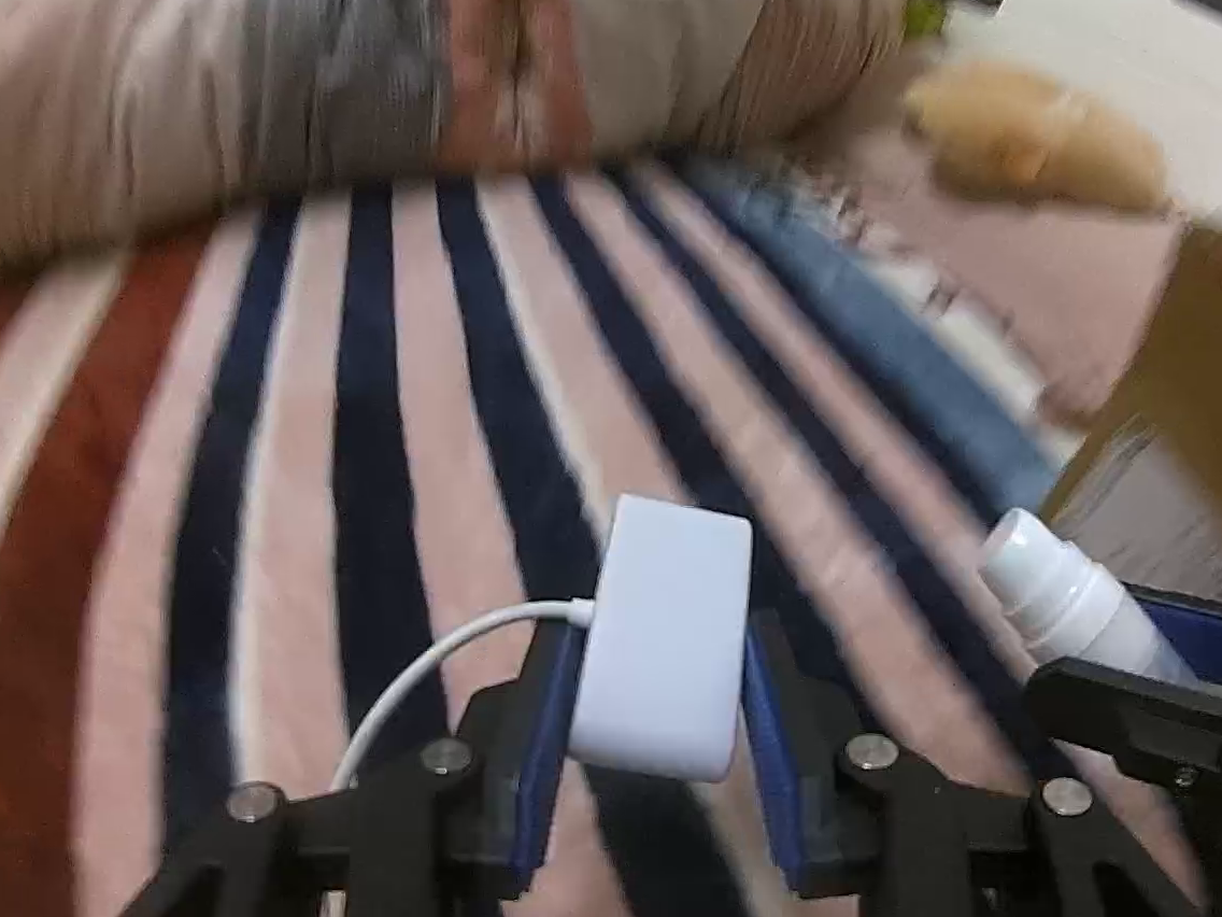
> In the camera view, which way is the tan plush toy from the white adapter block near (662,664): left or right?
Right
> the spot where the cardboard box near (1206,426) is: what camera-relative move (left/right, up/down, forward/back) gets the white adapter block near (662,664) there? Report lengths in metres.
Right 0.185 meters, then up 0.045 meters, then forward 0.058 meters
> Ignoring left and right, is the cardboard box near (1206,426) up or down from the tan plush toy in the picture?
Down
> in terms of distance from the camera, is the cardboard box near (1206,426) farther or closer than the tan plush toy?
Closer
